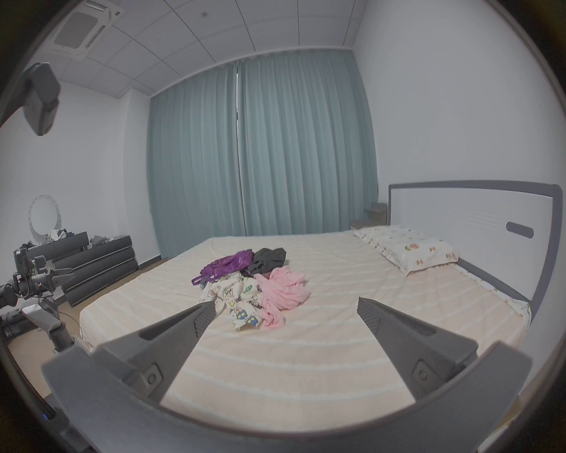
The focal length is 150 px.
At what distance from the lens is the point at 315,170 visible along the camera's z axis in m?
1.650

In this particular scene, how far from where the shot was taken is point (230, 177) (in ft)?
5.776

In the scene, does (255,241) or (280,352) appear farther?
(255,241)

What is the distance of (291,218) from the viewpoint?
5.885ft

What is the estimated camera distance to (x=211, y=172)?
5.843 feet

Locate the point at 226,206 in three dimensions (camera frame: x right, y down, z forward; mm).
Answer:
(-700, -262, 1839)

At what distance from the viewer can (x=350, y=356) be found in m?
0.283

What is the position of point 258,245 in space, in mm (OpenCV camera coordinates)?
(-203, 155, 1278)

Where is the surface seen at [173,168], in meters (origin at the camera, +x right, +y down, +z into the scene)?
(-1.591, -0.849, 1.845)

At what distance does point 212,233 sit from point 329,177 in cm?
164.9

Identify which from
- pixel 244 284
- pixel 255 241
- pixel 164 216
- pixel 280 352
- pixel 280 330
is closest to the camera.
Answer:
pixel 280 352

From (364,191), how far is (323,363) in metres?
1.820

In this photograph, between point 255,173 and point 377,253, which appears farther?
point 255,173

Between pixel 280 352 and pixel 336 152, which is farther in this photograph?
pixel 336 152

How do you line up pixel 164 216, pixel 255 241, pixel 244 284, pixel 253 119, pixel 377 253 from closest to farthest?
pixel 244 284 < pixel 377 253 < pixel 255 241 < pixel 253 119 < pixel 164 216

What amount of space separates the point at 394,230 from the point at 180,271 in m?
1.506

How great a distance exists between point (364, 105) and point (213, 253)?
2306 millimetres

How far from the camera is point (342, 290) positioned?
0.562m

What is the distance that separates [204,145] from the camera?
1.718 metres

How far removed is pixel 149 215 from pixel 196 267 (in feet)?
6.533

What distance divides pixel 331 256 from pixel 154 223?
268.9 centimetres

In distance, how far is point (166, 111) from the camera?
1669 mm

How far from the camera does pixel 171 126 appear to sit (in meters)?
1.716
